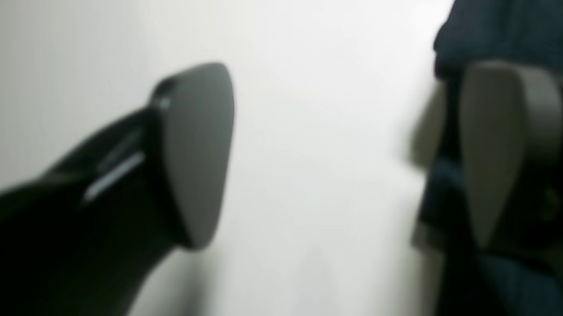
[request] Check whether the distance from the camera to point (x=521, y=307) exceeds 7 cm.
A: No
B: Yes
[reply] B: Yes
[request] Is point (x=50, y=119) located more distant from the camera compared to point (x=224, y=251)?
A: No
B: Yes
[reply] B: Yes
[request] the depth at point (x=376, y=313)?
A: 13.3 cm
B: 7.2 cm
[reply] A: 13.3 cm
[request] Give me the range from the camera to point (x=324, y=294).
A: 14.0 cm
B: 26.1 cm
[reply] A: 14.0 cm
